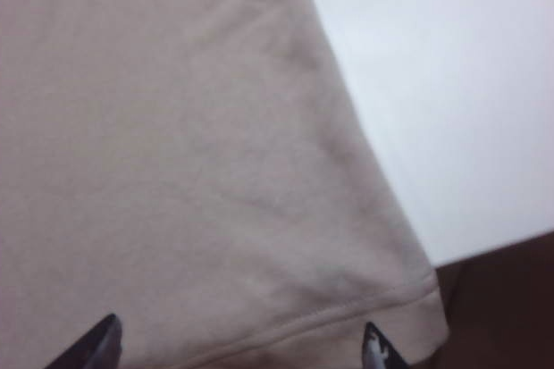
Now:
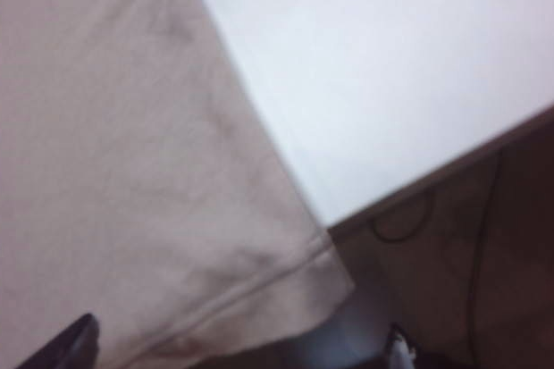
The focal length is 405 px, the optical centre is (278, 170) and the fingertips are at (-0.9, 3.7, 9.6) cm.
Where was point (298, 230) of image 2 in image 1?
[413, 265]
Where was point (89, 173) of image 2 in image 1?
[175, 171]
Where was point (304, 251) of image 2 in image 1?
[418, 286]
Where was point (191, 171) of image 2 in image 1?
[292, 188]
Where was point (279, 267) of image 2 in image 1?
[386, 297]
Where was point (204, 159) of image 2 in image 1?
[308, 180]
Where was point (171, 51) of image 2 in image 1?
[287, 73]
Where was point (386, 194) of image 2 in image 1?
[495, 247]
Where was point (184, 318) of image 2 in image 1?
[265, 331]
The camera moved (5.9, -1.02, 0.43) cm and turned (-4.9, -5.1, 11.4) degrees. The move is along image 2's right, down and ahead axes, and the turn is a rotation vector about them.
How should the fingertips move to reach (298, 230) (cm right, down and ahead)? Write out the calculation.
Match in image 1: (413, 265)
Lens distortion: small
Corrected for the turn = (413, 265) rotated by (4.9, 5.1, -11.4) degrees = (465, 199)
Disparity in x = 465 - 298 = 167 px
Pixels from centre = 465 - 278 = 187 px
Depth = (focal length * move right - pixels from centre * move ahead) / disparity = (405 * 5.9 - 187 * 0.43) / 167 = (2389.5 - 80.41) / 167 = 2309.09 / 167 = 13.8 cm
Right of the camera = (x - centre x) * depth / focal length = (298 - 278) * 13.8 / 405 = 0.7 cm
Down from the camera = (y - centre y) * depth / focal length = (230 - 170) * 13.8 / 405 = 2.0 cm
From the fingertips = (right, down, depth) - fingertips = (0.7, 2.0, 13.8) - (-0.9, 3.7, 9.6) = (1.6, -1.7, 4.2) cm
If I closed now, would that point be between the fingertips? no
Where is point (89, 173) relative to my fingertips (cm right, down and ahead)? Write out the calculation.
Match in image 1: (175, 171)
Lens distortion: small
Corrected for the turn = (175, 171) rotated by (4.9, 5.1, -11.4) degrees = (211, 153)
Disparity in x = 211 - 89 = 122 px
Pixels from centre = 211 - 278 = -67 px
Depth = (focal length * move right - pixels from centre * move ahead) / disparity = (405 * 5.9 - (-67) * 0.43) / 122 = (2389.5 - (-28.81)) / 122 = 2418.31 / 122 = 19.8 cm
Right of the camera = (x - centre x) * depth / focal length = (89 - 278) * 19.8 / 405 = -9.2 cm
Down from the camera = (y - centre y) * depth / focal length = (173 - 170) * 19.8 / 405 = 0.1 cm
From the fingertips = (right, down, depth) - fingertips = (-9.2, 0.1, 19.8) - (-0.9, 3.7, 9.6) = (-8.3, -3.6, 10.2) cm
If I closed now, would that point be between the fingertips? no
